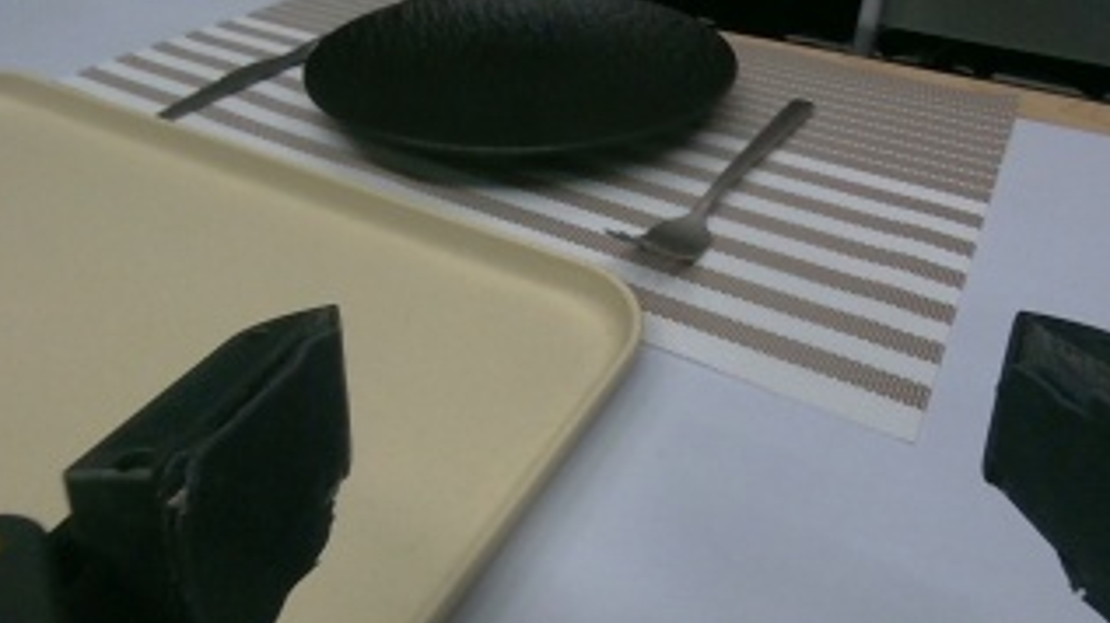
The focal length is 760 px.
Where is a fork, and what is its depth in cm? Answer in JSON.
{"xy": [723, 183], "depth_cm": 31.7}
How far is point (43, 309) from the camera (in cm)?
24.9
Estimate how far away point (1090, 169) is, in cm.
33.8
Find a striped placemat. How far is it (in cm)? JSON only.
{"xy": [880, 222], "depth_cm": 30.1}
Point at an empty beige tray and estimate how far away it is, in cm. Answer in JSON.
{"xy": [64, 288], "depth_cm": 25.7}
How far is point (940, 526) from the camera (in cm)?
19.1
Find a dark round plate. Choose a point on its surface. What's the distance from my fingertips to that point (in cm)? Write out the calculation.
Where the fingertips would meet: at (650, 351), depth ≈ 11.2 cm
Dark round plate: at (519, 68), depth ≈ 39.5 cm
Ahead = object depth - fingertip depth = 39.5 - 11.2 = 28.3 cm
Right of the fingertips ≈ -4.5 cm
Down from the fingertips ≈ -13.0 cm
Straight-line distance = sqrt(ahead^2 + right^2 + down^2) = sqrt(28.3^2 + (-4.5)^2 + (-13.0)^2) = 31.5 cm
